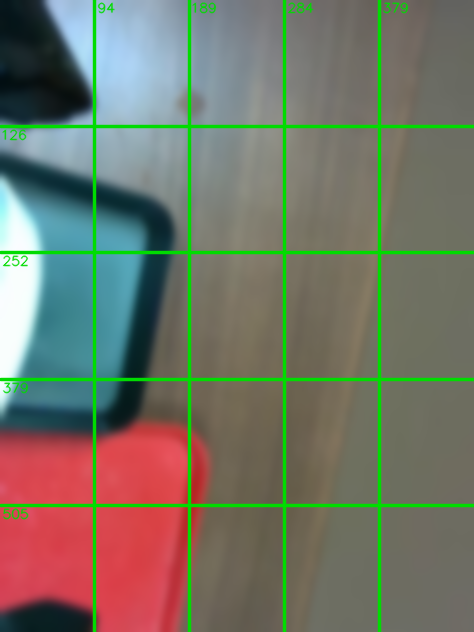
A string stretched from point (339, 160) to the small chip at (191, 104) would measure 170 millimeters.
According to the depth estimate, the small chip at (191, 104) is 428 millimeters from the camera.
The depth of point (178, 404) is 445 millimeters.
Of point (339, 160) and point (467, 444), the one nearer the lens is point (467, 444).
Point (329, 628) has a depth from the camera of 520 millimeters.
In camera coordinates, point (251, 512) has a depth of 499 millimeters.
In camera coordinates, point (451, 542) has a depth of 420 millimeters.
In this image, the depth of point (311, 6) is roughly 481 millimeters.
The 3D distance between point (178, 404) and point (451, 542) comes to 282 millimeters.
